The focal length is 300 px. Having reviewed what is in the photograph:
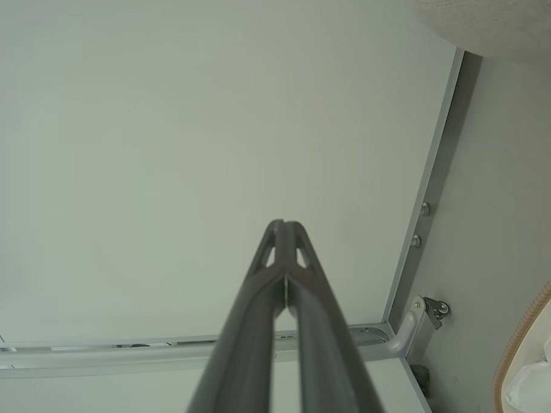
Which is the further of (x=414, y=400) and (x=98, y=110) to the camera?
(x=414, y=400)

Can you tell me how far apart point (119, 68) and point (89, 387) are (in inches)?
29.53

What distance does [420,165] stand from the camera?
692 mm

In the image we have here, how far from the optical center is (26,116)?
22.38 inches

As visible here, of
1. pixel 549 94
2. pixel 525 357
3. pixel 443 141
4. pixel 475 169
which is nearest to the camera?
pixel 525 357

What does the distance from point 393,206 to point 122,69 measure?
2.187 feet

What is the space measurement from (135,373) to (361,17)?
96.7cm

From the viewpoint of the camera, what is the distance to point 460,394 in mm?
692

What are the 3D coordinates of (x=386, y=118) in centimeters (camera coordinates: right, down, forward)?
(23.8, -18.8, 63.2)

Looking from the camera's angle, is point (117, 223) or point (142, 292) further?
point (142, 292)

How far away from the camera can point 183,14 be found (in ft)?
1.702

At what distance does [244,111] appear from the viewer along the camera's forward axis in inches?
23.83

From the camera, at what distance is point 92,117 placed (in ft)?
1.922

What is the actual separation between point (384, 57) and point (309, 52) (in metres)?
0.150

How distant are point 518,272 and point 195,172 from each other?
66.8cm

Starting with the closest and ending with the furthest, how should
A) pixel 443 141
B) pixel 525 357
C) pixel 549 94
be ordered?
pixel 525 357
pixel 549 94
pixel 443 141

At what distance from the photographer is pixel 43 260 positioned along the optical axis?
0.724m

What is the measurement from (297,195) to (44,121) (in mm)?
551

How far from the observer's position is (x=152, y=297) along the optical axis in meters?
0.817

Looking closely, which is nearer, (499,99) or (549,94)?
(549,94)

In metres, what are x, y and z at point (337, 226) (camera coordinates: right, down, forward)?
(0.159, 0.053, 0.758)

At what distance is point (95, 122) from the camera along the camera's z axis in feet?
1.937

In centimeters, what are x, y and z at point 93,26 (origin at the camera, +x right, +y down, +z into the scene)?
(-32.5, -32.4, 51.5)
